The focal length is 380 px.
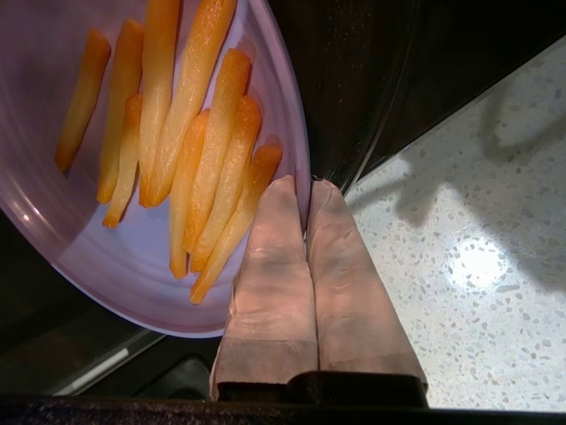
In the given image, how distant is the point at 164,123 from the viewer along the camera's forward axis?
0.174 meters

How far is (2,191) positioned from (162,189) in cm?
10.5

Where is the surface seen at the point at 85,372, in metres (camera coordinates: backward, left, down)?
(-0.271, 0.146, 0.119)

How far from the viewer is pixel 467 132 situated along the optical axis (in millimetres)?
159

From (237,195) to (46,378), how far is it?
21.9 cm

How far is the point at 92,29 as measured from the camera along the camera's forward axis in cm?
18.3

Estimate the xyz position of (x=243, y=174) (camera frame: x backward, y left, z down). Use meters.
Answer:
(-0.163, 0.017, -0.016)

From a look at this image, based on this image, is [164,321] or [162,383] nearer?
[164,321]

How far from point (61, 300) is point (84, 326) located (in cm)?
2.6

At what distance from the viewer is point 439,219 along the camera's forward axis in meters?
0.179

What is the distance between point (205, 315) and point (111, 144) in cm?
10.1

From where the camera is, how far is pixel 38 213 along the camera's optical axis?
0.216 m

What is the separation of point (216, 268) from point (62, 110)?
128 millimetres

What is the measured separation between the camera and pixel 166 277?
0.688ft

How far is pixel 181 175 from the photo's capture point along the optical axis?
0.176 metres

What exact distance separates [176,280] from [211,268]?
0.035 metres

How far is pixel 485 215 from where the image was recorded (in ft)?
0.546

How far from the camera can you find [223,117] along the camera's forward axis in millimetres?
157

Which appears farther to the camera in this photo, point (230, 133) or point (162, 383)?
point (162, 383)

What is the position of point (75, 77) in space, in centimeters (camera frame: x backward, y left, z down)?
(-19.9, 11.3, -7.3)
